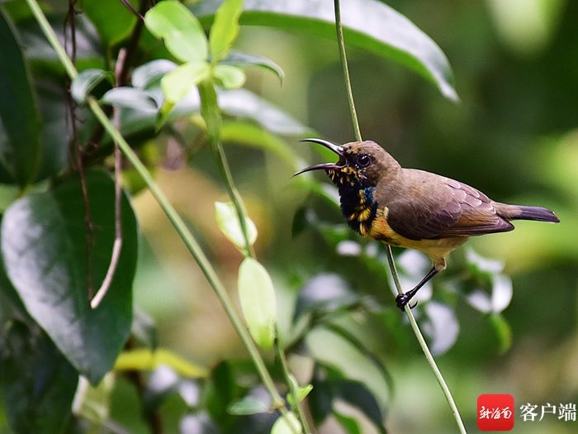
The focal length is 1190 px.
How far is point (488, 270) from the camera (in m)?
0.638
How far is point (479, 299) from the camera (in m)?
0.655
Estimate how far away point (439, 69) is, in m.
0.614
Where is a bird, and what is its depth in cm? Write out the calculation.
Position in the image: (414, 205)
Opposite edges: (300, 170), (556, 222)
Apparent span = sqrt((556 - 300)**2 + (222 - 170)**2) = 261 px
True span ~ 10.7 cm
Distance = focal length * true span / apparent span = 1190 * 10.7 / 261 = 48.8 cm
